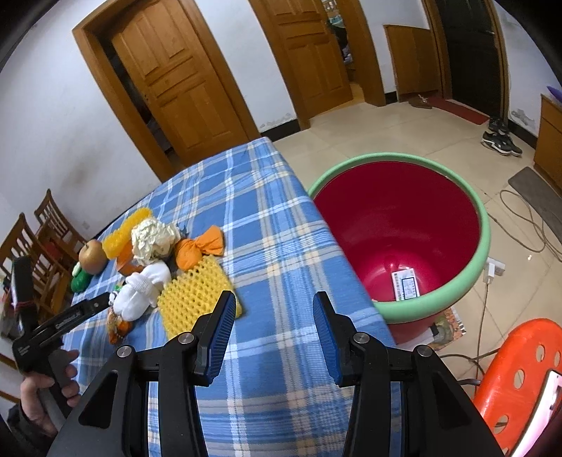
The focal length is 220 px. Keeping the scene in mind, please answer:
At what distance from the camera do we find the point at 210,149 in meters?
1.973

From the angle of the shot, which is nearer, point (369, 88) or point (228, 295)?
point (228, 295)

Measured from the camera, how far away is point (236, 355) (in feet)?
0.513

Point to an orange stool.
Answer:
[520,369]

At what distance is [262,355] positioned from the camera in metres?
0.150

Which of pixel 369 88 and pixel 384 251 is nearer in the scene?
pixel 384 251

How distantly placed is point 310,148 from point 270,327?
1.545 metres

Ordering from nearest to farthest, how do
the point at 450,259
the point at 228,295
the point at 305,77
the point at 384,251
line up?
the point at 228,295 → the point at 450,259 → the point at 384,251 → the point at 305,77

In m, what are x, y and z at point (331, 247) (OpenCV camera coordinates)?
(0.051, 0.006, 0.194)

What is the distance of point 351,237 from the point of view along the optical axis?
380 mm

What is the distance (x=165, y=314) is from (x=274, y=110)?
5.962 ft

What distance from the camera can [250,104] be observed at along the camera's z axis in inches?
59.20

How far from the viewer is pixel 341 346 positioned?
0.074 meters

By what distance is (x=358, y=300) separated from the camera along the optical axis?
153 mm

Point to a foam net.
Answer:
[197, 299]

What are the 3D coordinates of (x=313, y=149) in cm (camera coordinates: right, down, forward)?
(26.7, -65.9, 146.1)

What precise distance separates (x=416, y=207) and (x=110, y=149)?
6.901 feet

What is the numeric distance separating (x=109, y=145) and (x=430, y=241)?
84.21 inches

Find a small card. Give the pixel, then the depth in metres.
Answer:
(406, 285), 0.364 metres

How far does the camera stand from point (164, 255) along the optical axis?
0.740 feet
